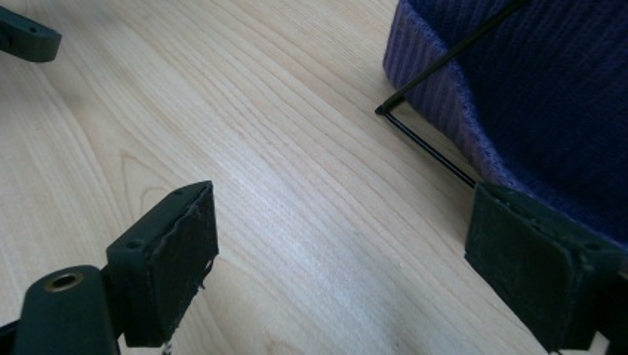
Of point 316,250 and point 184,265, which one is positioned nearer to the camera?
point 184,265

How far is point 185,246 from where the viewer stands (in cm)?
7.6

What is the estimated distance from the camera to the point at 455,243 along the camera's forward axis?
0.486 feet

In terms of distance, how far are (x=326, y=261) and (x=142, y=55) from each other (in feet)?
0.63

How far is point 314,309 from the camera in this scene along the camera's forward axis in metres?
0.13

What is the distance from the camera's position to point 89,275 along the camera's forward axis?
0.06m

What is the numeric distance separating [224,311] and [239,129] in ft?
0.33

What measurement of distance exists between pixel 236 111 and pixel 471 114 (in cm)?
12.9

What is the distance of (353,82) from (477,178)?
9.4 centimetres

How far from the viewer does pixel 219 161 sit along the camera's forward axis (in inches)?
6.87

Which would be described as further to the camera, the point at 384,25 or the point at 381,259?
the point at 384,25

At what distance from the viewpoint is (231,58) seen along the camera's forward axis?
22.0cm

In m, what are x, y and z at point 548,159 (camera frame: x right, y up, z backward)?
(0.104, 0.008, -0.142)

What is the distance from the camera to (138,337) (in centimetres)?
6.6

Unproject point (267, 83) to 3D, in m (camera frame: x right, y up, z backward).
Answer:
(-0.030, 0.060, -0.207)

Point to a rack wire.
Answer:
[425,145]

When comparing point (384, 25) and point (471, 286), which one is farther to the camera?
point (384, 25)

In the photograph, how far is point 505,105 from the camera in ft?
0.47
